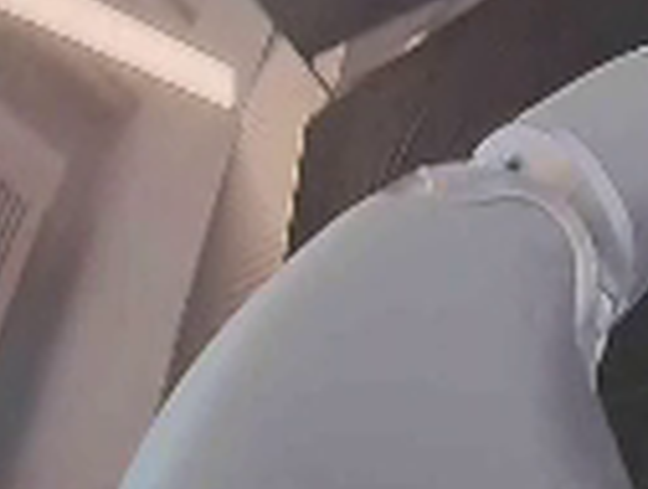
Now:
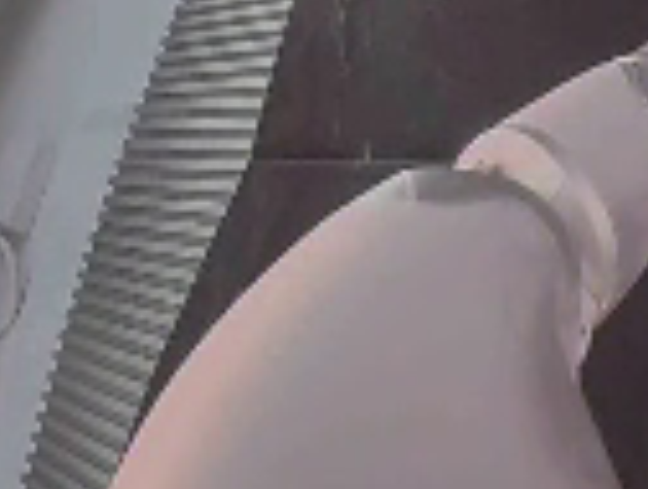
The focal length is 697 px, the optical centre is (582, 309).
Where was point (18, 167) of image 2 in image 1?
out of view
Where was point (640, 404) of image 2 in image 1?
out of view
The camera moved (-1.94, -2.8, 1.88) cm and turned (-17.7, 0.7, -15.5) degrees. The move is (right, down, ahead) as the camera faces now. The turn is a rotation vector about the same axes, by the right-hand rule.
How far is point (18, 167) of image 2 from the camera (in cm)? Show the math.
In image 1: out of view, so can't triangulate
Estimated depth: about 132.3 cm
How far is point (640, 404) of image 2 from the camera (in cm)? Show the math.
In image 1: out of view, so can't triangulate
Estimated depth: about 71.7 cm
